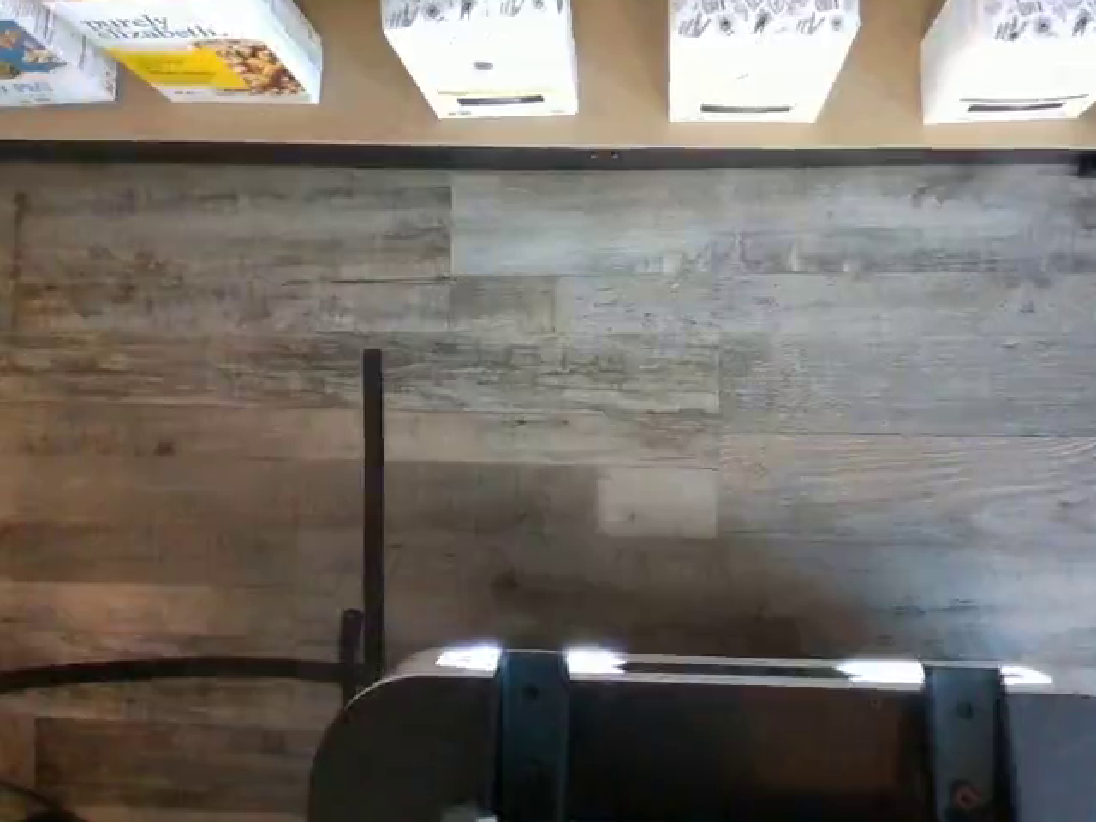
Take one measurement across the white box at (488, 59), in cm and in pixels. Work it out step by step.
True size ~ 12.6 cm
Edge pixels: (401, 59), (574, 59)
Size in pixels = 574 - 401 = 173 px
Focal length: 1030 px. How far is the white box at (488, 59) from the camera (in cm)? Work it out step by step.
Distance from the camera = focal length * true size / size in pixels = 1030 * 12.6 / 173 = 75.0 cm
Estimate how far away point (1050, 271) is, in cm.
90.1
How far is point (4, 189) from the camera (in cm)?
99.7
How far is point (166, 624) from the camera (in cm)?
96.7
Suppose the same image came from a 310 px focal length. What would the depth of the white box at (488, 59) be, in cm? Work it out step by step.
Distance from the camera = focal length * true size / size in pixels = 310 * 12.6 / 173 = 22.6 cm
